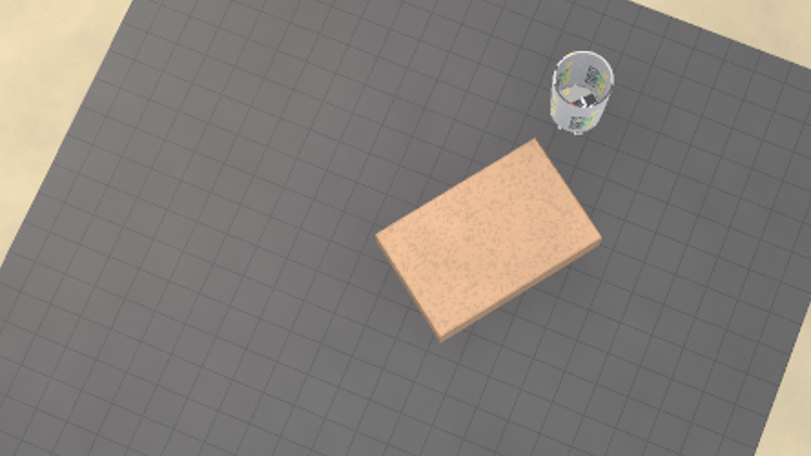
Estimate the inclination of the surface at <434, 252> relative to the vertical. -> 90 deg
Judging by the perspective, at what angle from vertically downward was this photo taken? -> 15 deg
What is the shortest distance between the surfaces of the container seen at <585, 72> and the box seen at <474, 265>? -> 17 mm
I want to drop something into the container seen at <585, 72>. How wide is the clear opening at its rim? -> 30 mm
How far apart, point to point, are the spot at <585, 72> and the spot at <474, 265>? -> 123 mm
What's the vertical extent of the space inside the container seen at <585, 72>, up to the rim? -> 46 mm
